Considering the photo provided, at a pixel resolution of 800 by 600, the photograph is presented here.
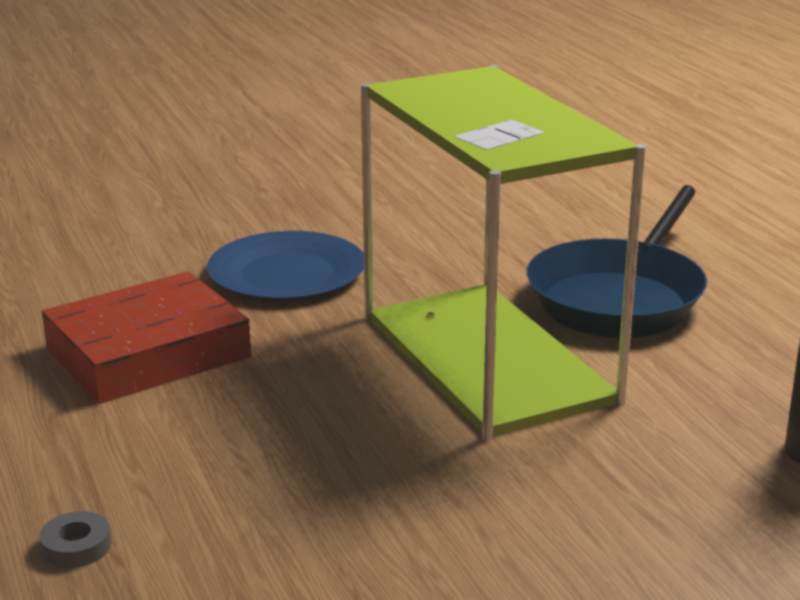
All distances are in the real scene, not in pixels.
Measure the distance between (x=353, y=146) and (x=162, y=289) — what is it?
723 millimetres

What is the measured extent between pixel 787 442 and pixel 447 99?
0.554 m

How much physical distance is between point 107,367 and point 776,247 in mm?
1000

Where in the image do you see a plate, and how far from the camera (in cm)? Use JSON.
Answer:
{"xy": [286, 263], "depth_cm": 197.5}

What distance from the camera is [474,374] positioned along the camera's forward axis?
166.4cm

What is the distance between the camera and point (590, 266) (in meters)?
1.943

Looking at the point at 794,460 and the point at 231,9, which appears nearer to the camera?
the point at 794,460

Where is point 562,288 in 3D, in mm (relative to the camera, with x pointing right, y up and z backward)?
(224, 16, -1899)

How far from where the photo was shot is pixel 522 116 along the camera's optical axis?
5.170ft

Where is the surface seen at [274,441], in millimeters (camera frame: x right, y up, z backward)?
(-142, -160, -1557)

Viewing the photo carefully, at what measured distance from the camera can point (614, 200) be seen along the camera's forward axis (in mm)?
2194

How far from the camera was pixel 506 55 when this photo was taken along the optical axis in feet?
9.569

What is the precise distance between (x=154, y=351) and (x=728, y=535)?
69.8 centimetres

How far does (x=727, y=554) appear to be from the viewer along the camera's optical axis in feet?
4.487

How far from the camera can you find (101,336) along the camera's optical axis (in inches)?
65.64

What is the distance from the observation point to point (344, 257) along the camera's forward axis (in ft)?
6.480

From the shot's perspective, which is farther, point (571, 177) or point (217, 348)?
point (571, 177)

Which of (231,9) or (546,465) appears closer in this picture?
(546,465)
